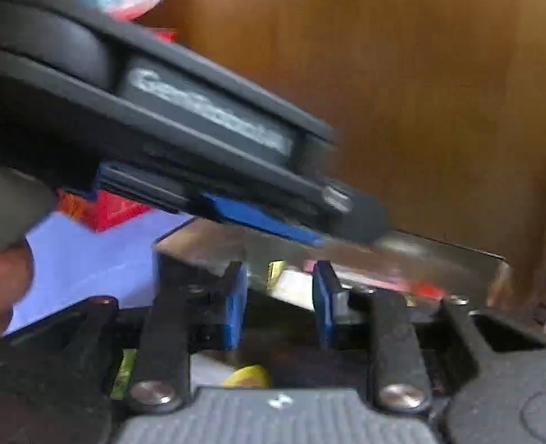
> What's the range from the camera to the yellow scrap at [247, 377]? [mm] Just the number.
228
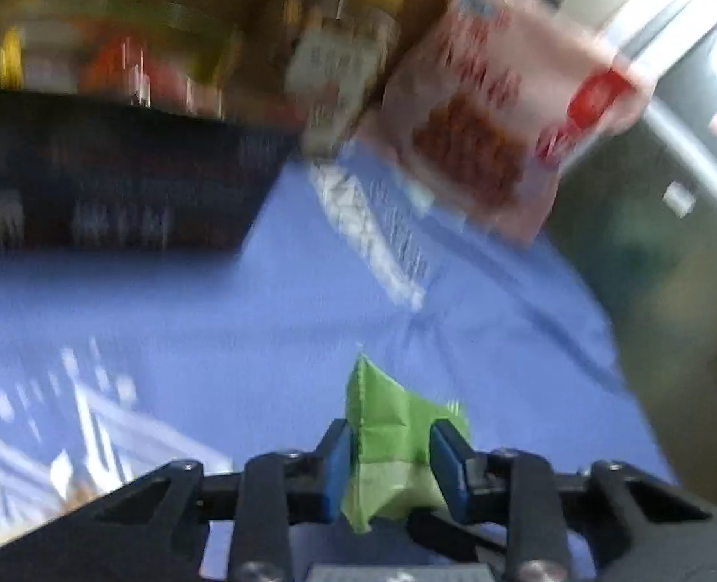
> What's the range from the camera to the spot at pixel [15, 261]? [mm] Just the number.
167
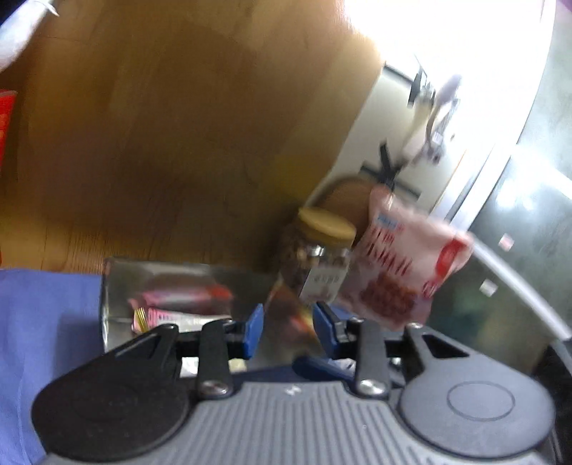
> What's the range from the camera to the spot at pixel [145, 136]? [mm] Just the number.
232
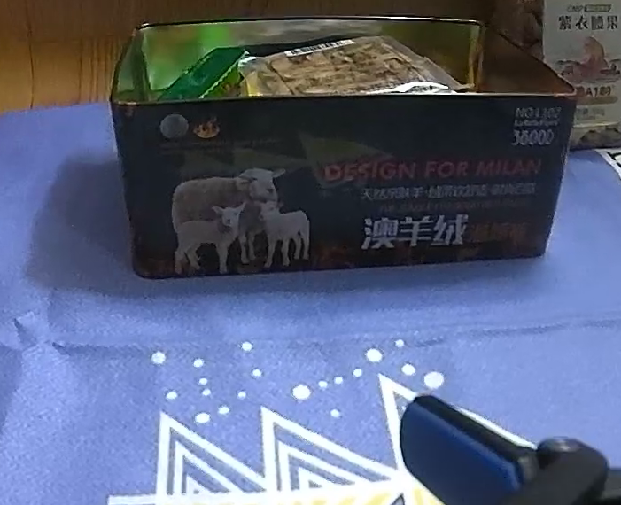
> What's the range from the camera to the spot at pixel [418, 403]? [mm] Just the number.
142
